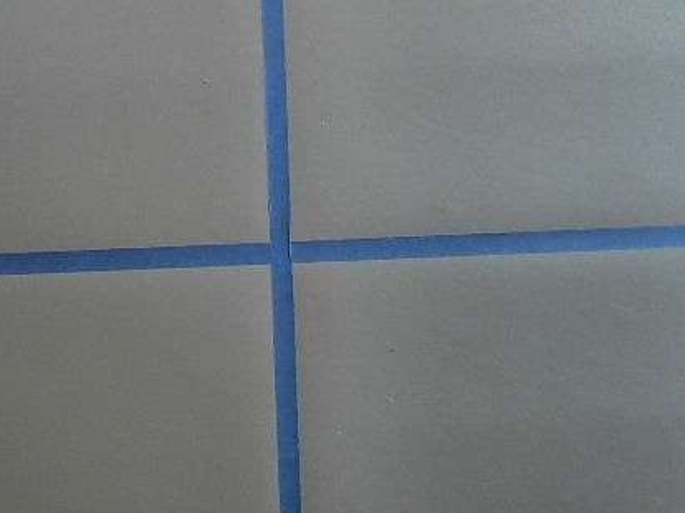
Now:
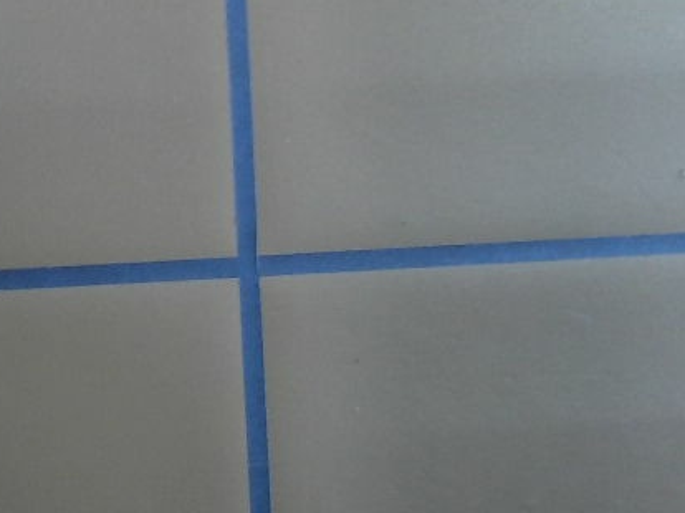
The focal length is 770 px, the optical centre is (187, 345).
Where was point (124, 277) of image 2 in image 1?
[154, 261]
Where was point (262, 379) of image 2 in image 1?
[293, 368]
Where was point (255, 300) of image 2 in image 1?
[288, 287]
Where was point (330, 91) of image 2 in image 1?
[368, 73]
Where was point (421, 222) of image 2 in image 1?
[459, 209]
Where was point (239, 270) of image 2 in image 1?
[271, 256]
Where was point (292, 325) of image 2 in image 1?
[325, 313]
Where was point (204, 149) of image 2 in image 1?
[237, 131]
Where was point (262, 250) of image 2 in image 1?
[295, 236]
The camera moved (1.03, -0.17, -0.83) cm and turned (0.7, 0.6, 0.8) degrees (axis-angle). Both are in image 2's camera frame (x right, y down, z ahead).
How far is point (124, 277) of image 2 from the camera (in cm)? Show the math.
In image 1: (154, 261)
Lens distortion: small
Corrected for the turn = (154, 261) rotated by (-0.7, -0.6, -0.8) degrees = (145, 271)
Parallax in x = 145 - 124 = 21 px
Pixels from centre = 145 - 187 = -42 px
Depth = (focal length * move right - pixels from centre * move ahead) / parallax = (770 * 1.03 - (-42) * (-0.83)) / 21 = (793.1 - 34.86) / 21 = 758.24 / 21 = 36.1 cm
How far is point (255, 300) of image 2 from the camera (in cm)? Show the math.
In image 1: (288, 287)
Lens distortion: small
Corrected for the turn = (288, 287) rotated by (-0.7, -0.6, -0.8) degrees = (279, 295)
Parallax in x = 279 - 255 = 24 px
Pixels from centre = 279 - 187 = 92 px
Depth = (focal length * move right - pixels from centre * move ahead) / parallax = (770 * 1.03 - 92 * (-0.83)) / 24 = (793.1 - (-76.36)) / 24 = 869.46 / 24 = 36.2 cm
